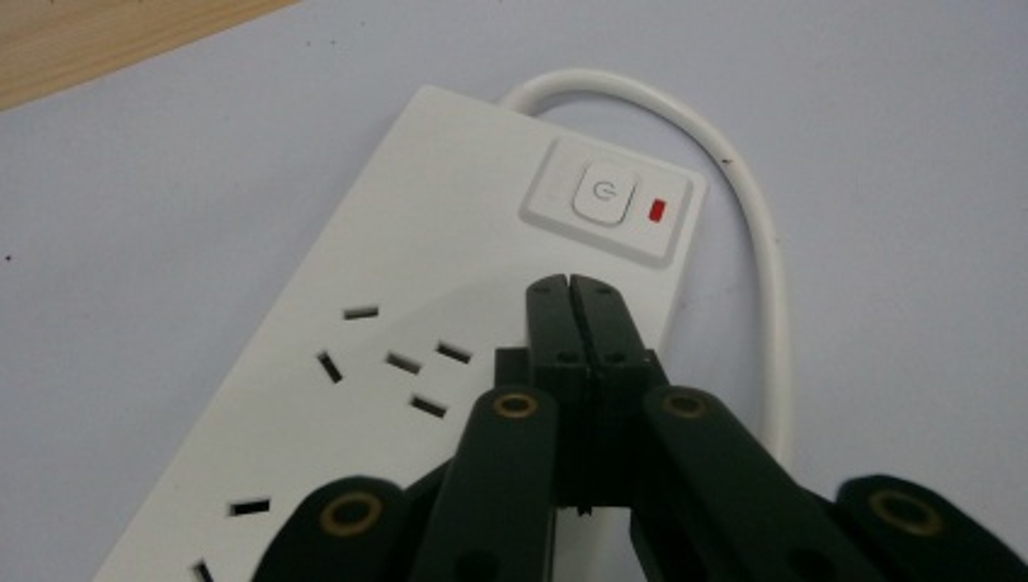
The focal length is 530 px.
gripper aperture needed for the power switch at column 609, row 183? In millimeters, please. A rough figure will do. I'd say 13 mm.
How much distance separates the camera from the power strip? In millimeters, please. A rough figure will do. The power strip sits about 132 mm away.
